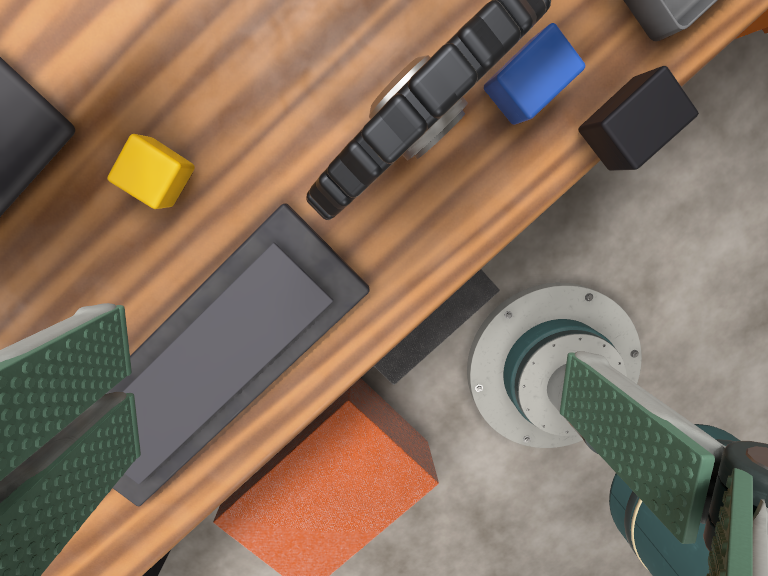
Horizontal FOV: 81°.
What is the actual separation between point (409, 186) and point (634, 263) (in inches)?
45.18

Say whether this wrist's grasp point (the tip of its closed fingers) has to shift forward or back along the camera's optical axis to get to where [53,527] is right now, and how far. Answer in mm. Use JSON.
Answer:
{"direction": "back", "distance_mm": 48}

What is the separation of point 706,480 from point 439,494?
5.289 ft

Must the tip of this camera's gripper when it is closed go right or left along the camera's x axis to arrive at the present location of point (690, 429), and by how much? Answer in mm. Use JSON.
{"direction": "right", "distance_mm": 94}

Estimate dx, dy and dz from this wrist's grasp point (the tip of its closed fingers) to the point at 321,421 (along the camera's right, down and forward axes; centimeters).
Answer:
(-16.4, 33.7, 108.1)

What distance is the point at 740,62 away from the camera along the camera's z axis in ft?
4.216

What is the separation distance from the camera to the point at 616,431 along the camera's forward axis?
0.466ft

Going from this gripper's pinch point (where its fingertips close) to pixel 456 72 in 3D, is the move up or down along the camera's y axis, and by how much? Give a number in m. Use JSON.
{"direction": "up", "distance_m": 0.165}

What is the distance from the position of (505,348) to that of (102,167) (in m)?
1.178

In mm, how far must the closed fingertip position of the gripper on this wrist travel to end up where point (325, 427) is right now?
1134

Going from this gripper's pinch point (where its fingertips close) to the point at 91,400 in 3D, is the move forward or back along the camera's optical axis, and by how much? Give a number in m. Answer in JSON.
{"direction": "back", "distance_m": 0.031}

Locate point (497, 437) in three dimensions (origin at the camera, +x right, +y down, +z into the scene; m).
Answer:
(0.388, 0.511, 1.529)

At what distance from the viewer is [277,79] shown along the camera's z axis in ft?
1.683

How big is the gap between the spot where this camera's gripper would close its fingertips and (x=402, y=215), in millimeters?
408

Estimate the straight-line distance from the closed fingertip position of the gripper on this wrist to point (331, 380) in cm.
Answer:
44.6

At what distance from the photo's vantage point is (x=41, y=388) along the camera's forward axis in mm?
118

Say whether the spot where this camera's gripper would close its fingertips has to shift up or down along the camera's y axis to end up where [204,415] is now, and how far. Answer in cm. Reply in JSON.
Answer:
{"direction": "down", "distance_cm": 12.6}

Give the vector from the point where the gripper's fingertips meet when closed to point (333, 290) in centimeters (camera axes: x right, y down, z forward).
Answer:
(-5.1, -3.3, 38.1)

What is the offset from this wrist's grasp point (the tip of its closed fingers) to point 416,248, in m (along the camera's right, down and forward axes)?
(0.052, -0.087, 0.397)

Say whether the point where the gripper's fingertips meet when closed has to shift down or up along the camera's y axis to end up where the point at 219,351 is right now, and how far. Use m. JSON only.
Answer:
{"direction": "down", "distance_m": 0.042}
